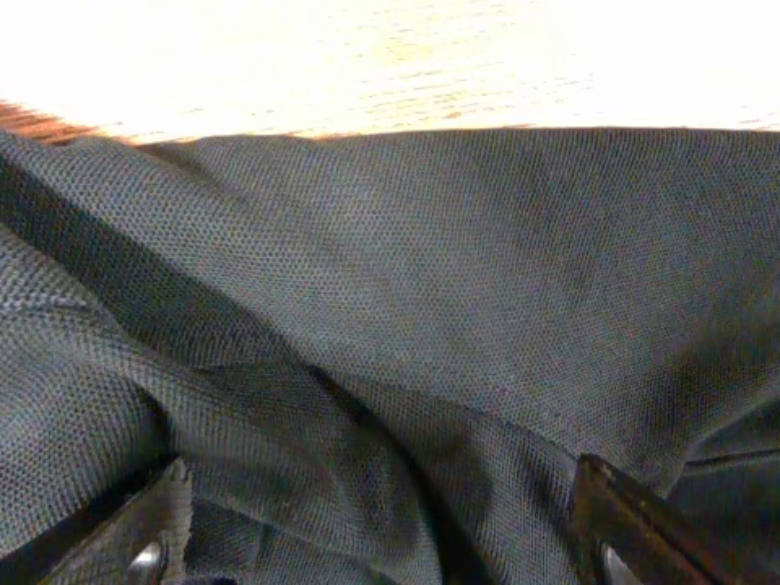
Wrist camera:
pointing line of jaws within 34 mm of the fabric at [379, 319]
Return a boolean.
True

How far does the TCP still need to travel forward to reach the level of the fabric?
36 mm.

